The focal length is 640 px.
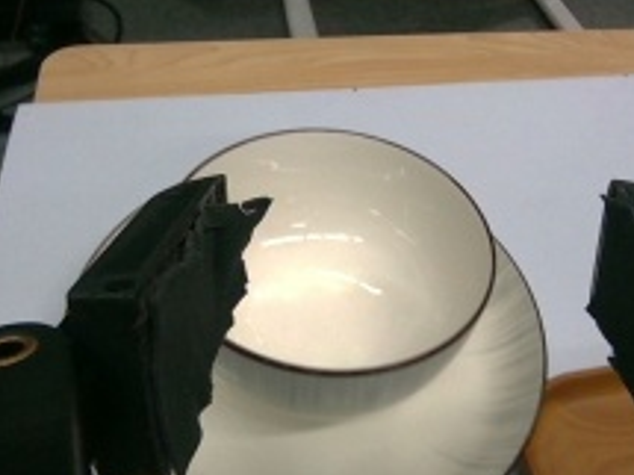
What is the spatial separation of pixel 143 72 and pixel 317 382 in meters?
0.311

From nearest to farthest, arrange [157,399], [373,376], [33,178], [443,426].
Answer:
[157,399]
[373,376]
[443,426]
[33,178]

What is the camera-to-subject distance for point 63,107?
374 millimetres

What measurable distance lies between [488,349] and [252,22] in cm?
151.0

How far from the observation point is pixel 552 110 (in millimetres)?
398

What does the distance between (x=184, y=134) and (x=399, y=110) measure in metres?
0.129

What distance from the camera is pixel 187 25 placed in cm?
159.0

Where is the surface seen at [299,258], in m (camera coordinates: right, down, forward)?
(-0.007, 0.009, 0.286)

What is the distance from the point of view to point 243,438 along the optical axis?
0.239 meters

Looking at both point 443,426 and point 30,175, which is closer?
point 443,426

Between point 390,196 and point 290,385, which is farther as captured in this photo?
point 390,196

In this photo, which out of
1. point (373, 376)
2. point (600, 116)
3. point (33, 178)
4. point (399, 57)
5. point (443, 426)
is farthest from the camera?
point (399, 57)

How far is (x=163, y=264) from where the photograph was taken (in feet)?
0.257

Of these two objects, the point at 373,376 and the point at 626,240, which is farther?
the point at 373,376

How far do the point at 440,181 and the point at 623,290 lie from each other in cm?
15.6

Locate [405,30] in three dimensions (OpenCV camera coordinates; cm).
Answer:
(22.6, -52.7, 159.7)

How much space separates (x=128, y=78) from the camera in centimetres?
42.6

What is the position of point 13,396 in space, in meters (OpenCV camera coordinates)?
(-0.029, 0.015, 0.063)

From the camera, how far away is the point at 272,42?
0.464m

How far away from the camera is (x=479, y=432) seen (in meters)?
0.234

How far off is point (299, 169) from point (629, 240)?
182 millimetres

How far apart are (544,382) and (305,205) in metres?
0.117

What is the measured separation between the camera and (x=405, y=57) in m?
0.461
